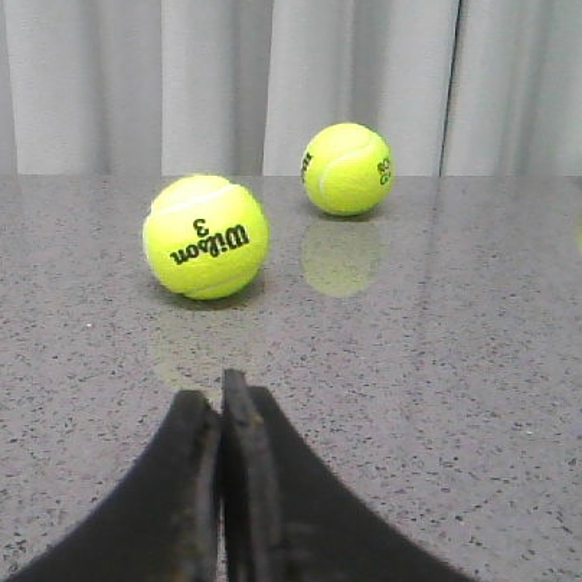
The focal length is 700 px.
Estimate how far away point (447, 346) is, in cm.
35.4
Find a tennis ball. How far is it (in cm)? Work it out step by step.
Pixel: (206, 226)
Opposite edges: (143, 236), (268, 236)
Span in the image = 268 - 143 = 125 px
Actual span: about 7.0 cm
Distance from the camera = focal length * actual span / span in the image = 700 * 7.0 / 125 = 39.2 cm
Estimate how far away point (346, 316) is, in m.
0.39
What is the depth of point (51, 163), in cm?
67.8
